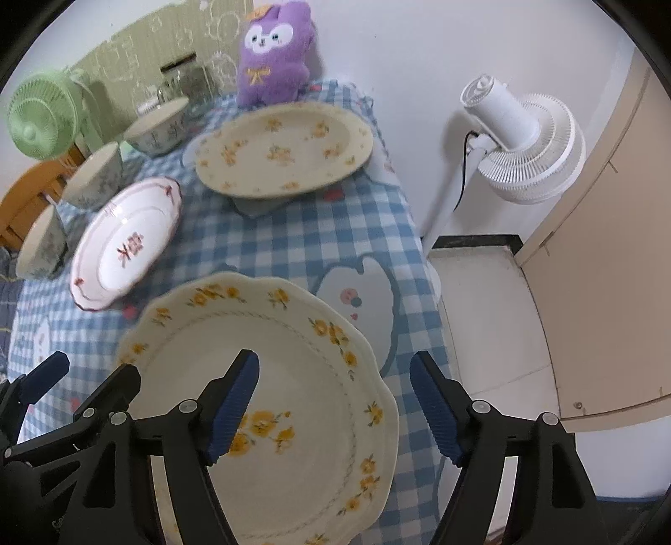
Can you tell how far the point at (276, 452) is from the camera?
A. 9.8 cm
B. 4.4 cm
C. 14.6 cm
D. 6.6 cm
C
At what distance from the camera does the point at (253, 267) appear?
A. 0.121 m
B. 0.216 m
B
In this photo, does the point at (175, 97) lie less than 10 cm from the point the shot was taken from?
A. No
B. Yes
A
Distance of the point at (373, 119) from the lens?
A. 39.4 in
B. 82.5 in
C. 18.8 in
C
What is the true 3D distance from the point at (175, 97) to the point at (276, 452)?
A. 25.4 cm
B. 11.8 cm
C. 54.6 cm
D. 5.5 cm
C
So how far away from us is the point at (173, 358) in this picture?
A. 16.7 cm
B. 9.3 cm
A
